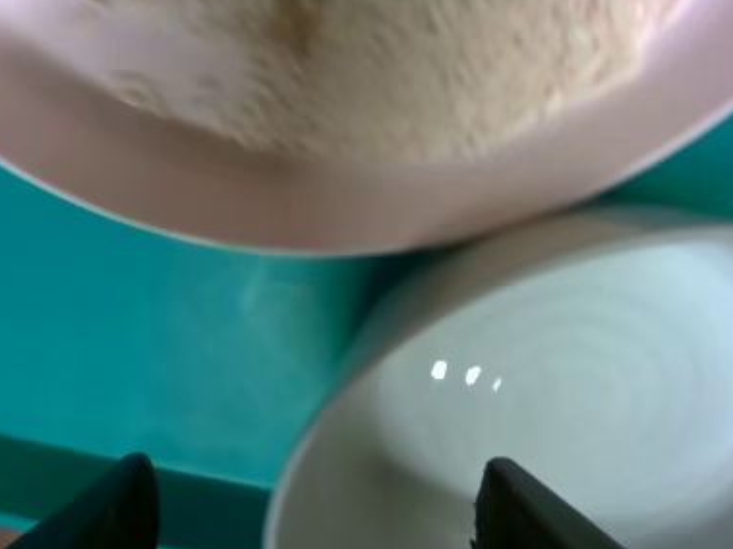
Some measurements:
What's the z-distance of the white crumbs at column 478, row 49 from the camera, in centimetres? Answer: 10.8
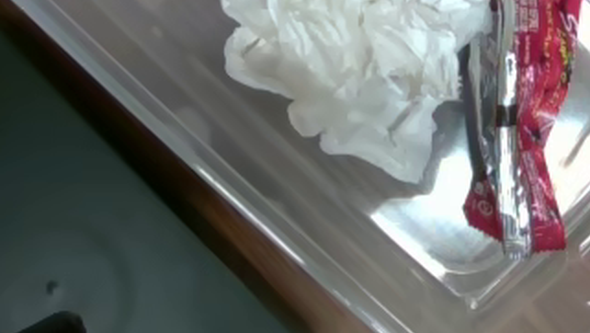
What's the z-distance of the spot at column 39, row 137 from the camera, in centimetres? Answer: 33.2
